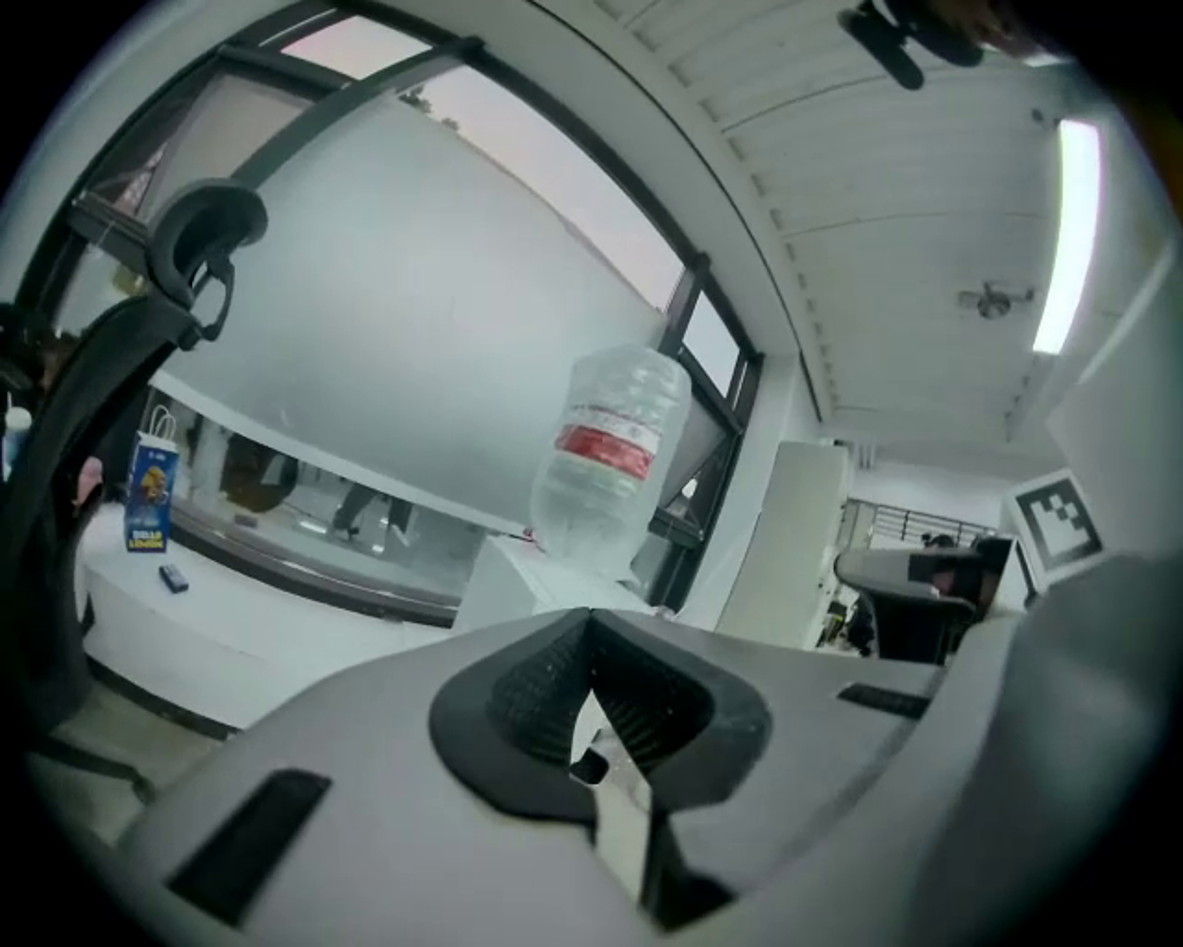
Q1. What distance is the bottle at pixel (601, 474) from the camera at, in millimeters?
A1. 481

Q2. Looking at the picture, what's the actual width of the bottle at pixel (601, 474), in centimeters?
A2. 21.3

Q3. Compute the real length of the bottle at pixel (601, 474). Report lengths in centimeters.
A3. 42.2

